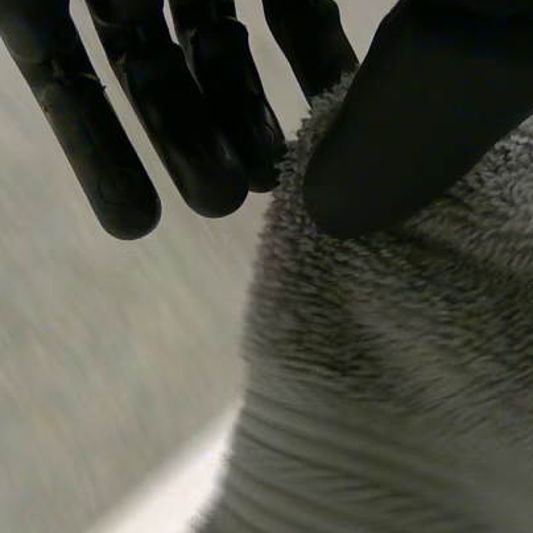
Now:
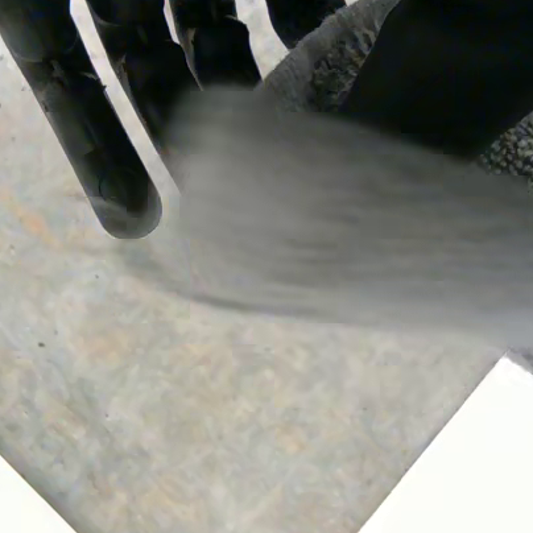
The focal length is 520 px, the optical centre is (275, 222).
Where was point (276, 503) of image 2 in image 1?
[16, 494]
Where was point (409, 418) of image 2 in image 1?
[187, 416]
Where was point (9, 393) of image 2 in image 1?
out of view
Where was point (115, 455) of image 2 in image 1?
out of view
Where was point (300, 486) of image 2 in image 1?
[49, 476]
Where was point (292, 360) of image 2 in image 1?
[68, 338]
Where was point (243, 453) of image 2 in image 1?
out of view
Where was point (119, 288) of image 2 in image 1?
out of view
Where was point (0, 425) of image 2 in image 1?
out of view
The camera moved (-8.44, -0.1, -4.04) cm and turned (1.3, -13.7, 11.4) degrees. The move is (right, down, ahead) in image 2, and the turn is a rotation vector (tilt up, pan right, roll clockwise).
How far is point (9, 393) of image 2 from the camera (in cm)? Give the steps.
In image 1: out of view, so can't triangulate
Depth by eye ≈ 64.7 cm
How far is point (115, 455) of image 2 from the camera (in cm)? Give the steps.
In image 1: out of view, so can't triangulate
Depth by eye ≈ 65.4 cm
